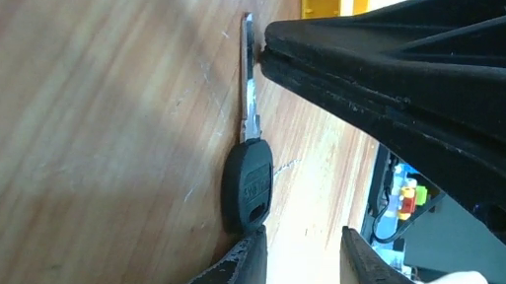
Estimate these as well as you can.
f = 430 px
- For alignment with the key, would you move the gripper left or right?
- left
